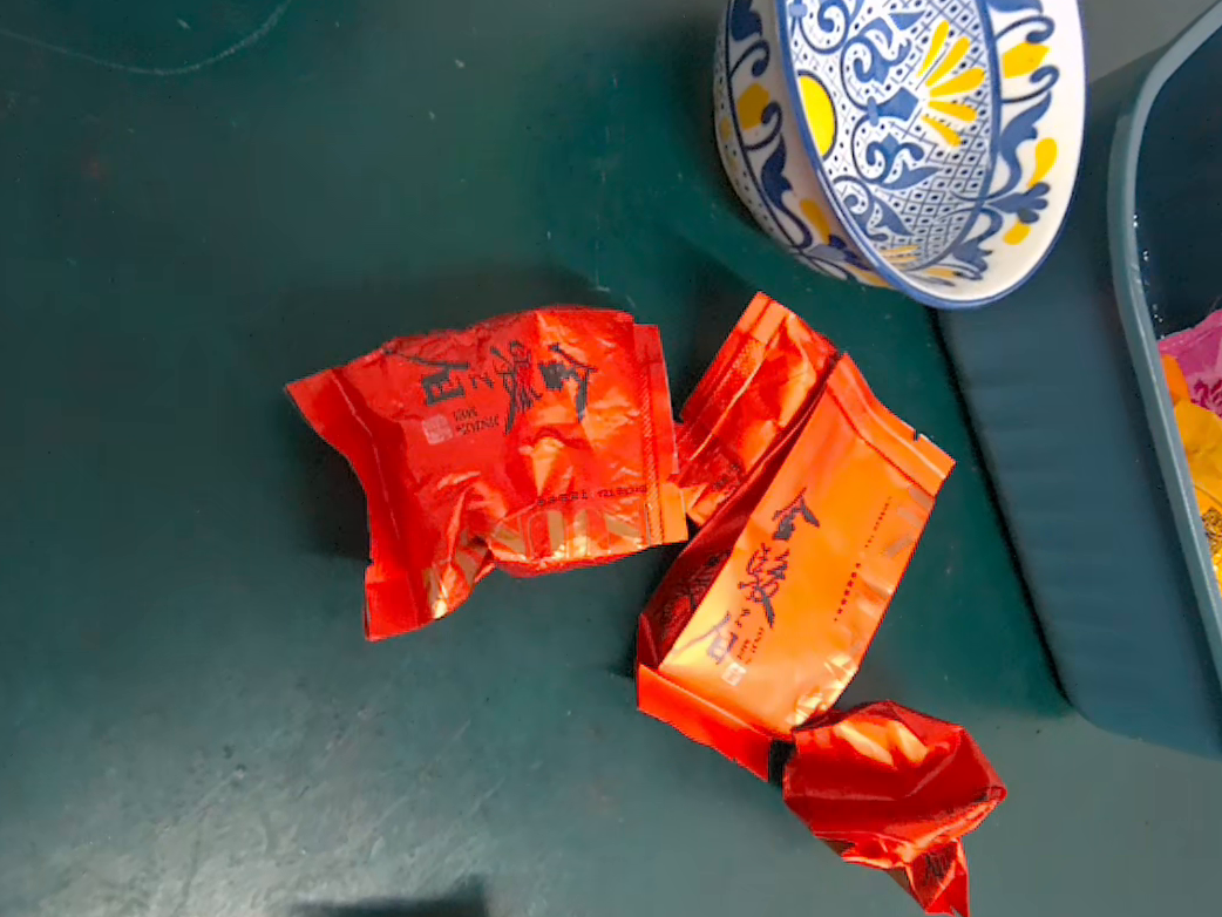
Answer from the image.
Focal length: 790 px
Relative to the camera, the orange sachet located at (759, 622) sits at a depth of 8 inches.
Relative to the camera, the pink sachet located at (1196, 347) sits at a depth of 11 inches.
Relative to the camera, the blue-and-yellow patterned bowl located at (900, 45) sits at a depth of 9 inches.
